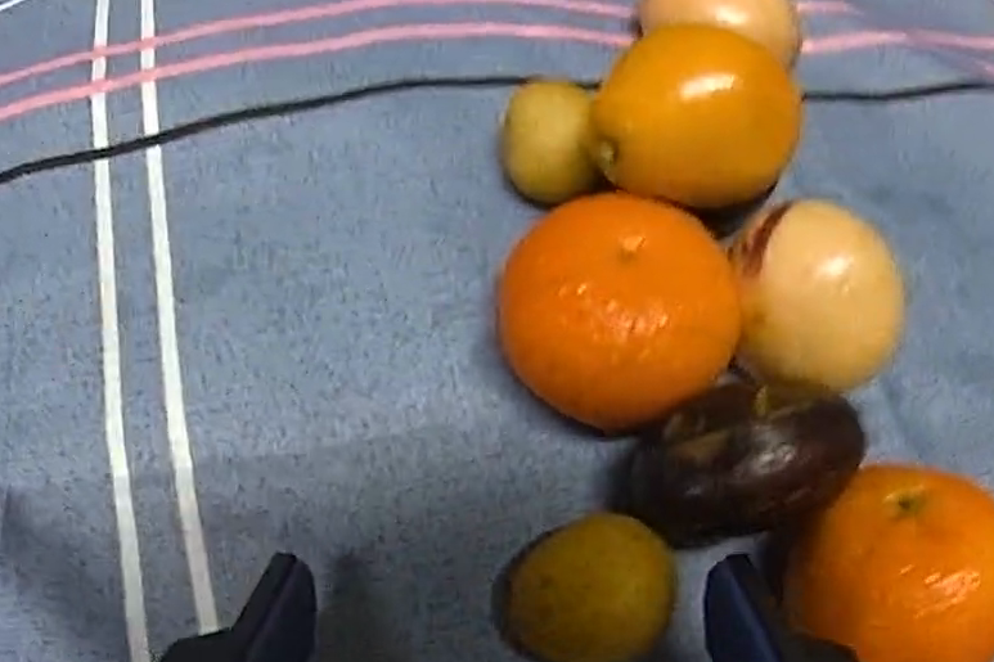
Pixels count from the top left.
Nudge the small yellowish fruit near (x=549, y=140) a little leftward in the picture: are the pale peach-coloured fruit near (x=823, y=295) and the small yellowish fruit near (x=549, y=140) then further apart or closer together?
further apart

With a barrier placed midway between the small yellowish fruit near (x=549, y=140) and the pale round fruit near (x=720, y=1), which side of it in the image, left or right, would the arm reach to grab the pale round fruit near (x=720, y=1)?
right

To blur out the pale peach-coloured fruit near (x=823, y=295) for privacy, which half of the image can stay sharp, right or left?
left

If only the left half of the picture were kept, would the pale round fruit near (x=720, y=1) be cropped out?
yes

